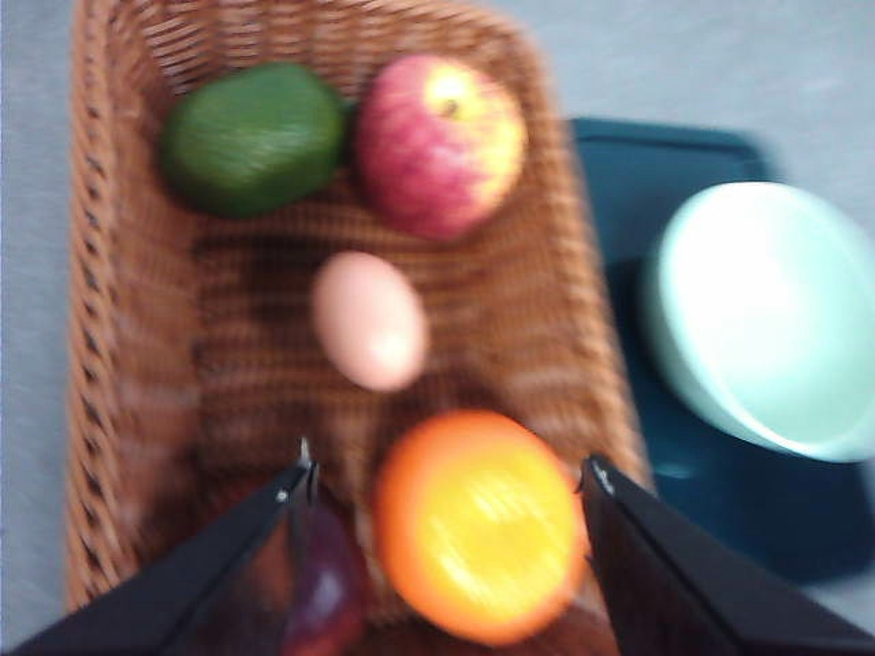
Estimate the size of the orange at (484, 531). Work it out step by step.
Actual span ~ 8.4 cm
Edge pixels: (396, 443), (563, 610)
Span in the image = sqrt((563 - 396)**2 + (610 - 443)**2) = 236 px
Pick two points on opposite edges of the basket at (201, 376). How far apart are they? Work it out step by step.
Actual span ~ 19.9 cm
Edge pixels: (70, 326), (610, 326)
Span in the image = 610 - 70 = 540 px
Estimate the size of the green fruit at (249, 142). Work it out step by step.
Actual span ~ 7.6 cm
Edge pixels: (166, 178), (342, 103)
Span in the image = sqrt((342 - 166)**2 + (178 - 103)**2) = 191 px
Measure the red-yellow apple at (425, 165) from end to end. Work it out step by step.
Actual span ~ 7.4 cm
Edge pixels: (394, 226), (476, 71)
Span in the image = sqrt((476 - 394)**2 + (226 - 71)**2) = 175 px
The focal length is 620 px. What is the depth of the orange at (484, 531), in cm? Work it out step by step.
Depth = focal length * actual span / span in the image = 620 * 8.4 / 236 = 22.1 cm
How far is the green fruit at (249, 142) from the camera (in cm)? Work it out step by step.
Depth = focal length * actual span / span in the image = 620 * 7.6 / 191 = 24.7 cm
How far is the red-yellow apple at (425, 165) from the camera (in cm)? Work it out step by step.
Depth = focal length * actual span / span in the image = 620 * 7.4 / 175 = 26.2 cm
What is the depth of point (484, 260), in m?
0.306
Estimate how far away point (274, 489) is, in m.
0.111
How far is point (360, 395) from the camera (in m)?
0.273
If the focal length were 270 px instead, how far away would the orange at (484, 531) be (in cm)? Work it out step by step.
Depth = focal length * actual span / span in the image = 270 * 8.4 / 236 = 9.6 cm
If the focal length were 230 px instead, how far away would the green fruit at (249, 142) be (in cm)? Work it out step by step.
Depth = focal length * actual span / span in the image = 230 * 7.6 / 191 = 9.2 cm
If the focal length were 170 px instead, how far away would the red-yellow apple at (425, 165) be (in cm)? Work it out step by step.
Depth = focal length * actual span / span in the image = 170 * 7.4 / 175 = 7.2 cm
